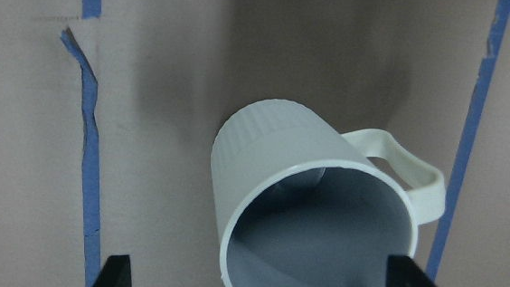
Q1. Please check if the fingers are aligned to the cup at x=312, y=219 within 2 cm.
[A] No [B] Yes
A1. [A] No

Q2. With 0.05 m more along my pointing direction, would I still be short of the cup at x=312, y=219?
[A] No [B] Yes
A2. [B] Yes

